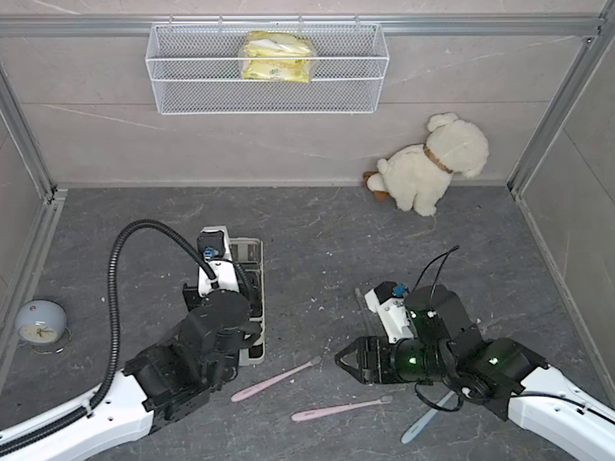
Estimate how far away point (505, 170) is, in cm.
125.0
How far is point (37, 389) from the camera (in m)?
0.909
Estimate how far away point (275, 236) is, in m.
1.130
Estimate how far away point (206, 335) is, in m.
0.520
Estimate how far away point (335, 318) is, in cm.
99.9
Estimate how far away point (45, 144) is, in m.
1.184
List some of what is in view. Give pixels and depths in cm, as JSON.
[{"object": "white wire mesh basket", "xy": [239, 69], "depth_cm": 89.6}, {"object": "yellow wipes packet", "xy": [269, 56], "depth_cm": 89.0}, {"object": "white plush dog toy", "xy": [412, 176], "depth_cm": 111.9}]
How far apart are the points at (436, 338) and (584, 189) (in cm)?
64.2
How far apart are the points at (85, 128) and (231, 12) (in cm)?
43.7
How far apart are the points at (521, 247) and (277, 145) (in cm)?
60.7
